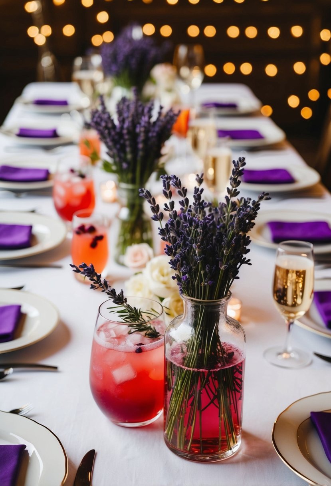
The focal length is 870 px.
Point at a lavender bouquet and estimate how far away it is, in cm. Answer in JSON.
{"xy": [201, 323], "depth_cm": 87.3}
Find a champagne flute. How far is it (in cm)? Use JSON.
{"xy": [292, 297], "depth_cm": 107.2}
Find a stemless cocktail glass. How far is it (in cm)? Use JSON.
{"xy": [127, 366], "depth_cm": 92.8}
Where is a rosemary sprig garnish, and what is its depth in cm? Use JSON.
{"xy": [121, 303], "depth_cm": 88.4}
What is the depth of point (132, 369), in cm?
92.8
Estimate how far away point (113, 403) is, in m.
0.93
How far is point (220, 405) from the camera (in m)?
0.88
